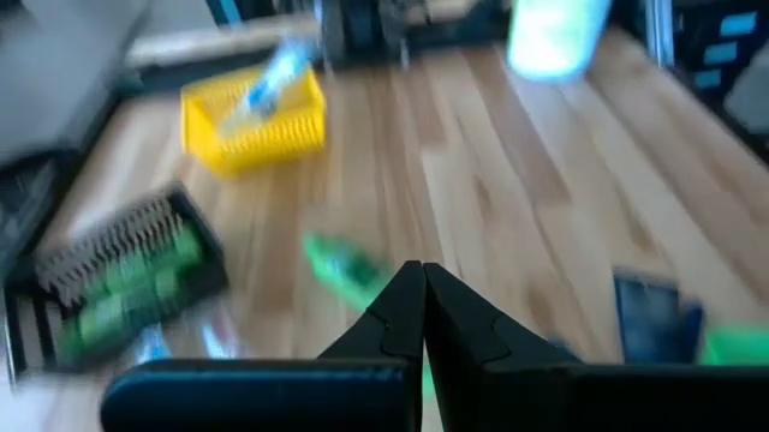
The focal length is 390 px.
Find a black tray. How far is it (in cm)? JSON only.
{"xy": [49, 275], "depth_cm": 32.8}
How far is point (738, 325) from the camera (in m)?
0.279
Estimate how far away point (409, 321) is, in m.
0.071
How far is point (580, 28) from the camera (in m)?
0.438
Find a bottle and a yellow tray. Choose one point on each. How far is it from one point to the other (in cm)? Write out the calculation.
Bottle: at (556, 25), depth ≈ 43.7 cm
Yellow tray: at (292, 133), depth ≈ 42.0 cm
Difference across the image ≈ 32.1 cm
Depth difference = 43.7 − 42.0 = 1.7 cm
Distance = √(difference across the image² + depth difference²) = √(32.1² + 1.7²) = 32.1 cm
